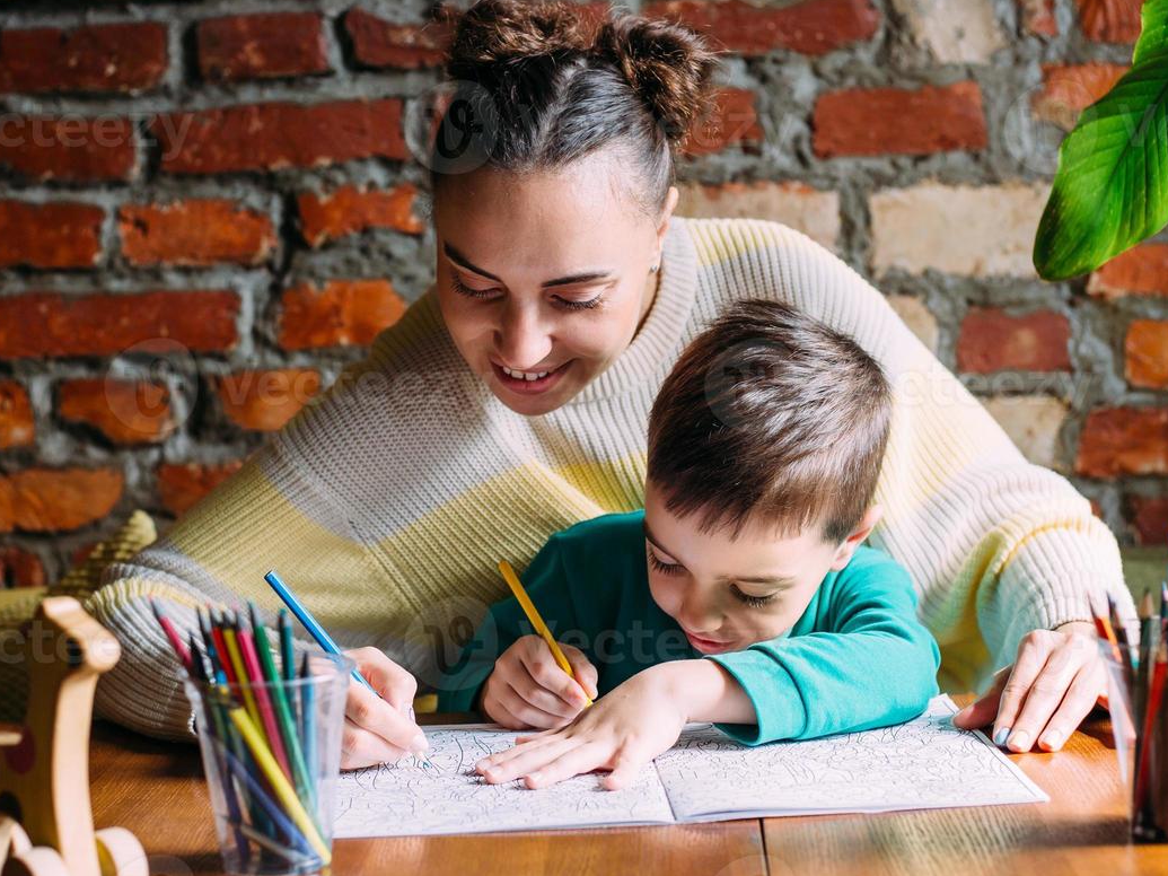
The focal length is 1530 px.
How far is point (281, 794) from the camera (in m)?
0.788
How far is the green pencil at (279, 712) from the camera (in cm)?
79.3
